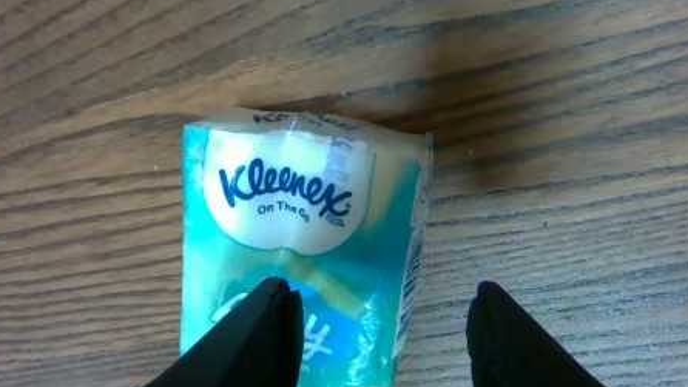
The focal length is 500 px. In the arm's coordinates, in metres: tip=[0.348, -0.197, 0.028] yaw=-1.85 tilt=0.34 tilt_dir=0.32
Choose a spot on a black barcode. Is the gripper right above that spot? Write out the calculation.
Black barcode: pixel (418, 236)
Going straight down, the gripper lands at: (377, 292)
Offset right in the picture: about 0.006 m
Offset up in the picture: about 0.008 m
Picture right, in the arm's axes = (cos(yaw), sin(yaw)) = (cos(-1.85), sin(-1.85)) = (-0.276, -0.961)
Picture up, in the arm's axes = (-sin(yaw), cos(yaw)) = (0.961, -0.276)
Move = offset right * picture right + offset up * picture up = 0.006 * (-0.276, -0.961) + 0.008 * (0.961, -0.276) = (0.006, -0.008) m
Goal = tip + move = (0.348, -0.197) + (0.006, -0.008) = (0.354, -0.205) m
Distance to move = sqrt(0.006^2 + (-0.008)^2) = 0.010 m
Lined up (within 0.02 m)? 0.010 < 0.02, so yes
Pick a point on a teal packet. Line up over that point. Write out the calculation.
Teal packet: pixel (306, 182)
Going straight down, the gripper lands at: (377, 292)
Offset right in the picture: about -0.015 m
Offset up in the picture: about 0.022 m
Picture right, in the arm's axes = (cos(yaw), sin(yaw)) = (cos(-1.85), sin(-1.85)) = (-0.276, -0.961)
Picture up, in the arm's axes = (-sin(yaw), cos(yaw)) = (0.961, -0.276)
Move = offset right * picture right + offset up * picture up = -0.015 * (-0.276, -0.961) + 0.022 * (0.961, -0.276) = (0.025, 0.008) m
Goal = tip + move = (0.348, -0.197) + (0.025, 0.008) = (0.373, -0.189) m
Distance to move = sqrt(0.025^2 + 0.008^2) = 0.026 m
Lined up to begin with (within 0.02 m)? 0.026 >= 0.02, so no
